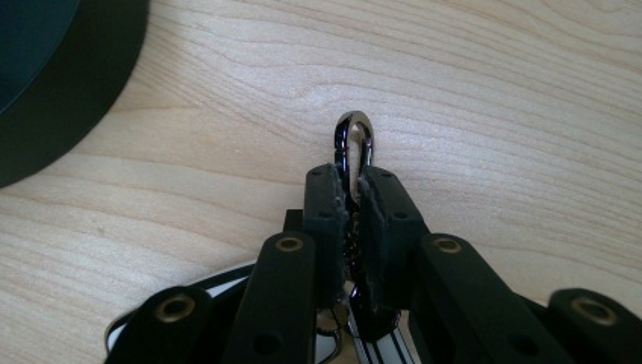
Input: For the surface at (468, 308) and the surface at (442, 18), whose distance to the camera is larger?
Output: the surface at (442, 18)
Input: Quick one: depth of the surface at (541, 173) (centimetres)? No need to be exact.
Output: roughly 12 cm
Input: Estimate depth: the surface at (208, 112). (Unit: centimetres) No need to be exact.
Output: roughly 12 cm
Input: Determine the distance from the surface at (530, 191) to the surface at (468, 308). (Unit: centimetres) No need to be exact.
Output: roughly 9 cm
